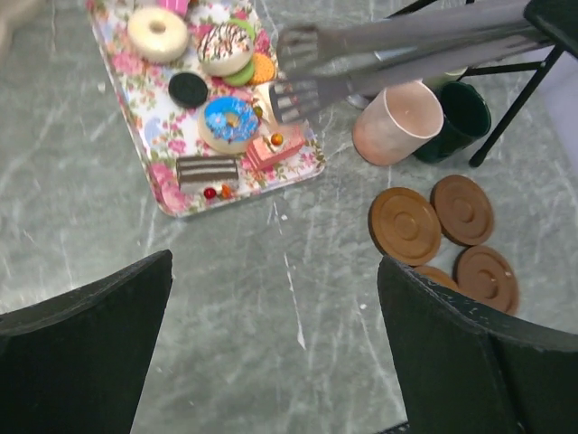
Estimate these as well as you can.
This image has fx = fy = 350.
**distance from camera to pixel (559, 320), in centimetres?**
52.4 cm

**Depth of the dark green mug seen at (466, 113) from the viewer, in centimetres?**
50.3 cm

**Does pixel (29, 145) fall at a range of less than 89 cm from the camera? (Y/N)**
Y

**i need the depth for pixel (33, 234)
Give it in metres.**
0.336 m

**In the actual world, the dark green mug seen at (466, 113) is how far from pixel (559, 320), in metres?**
0.339 m

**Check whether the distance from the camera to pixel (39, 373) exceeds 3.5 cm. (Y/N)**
Y

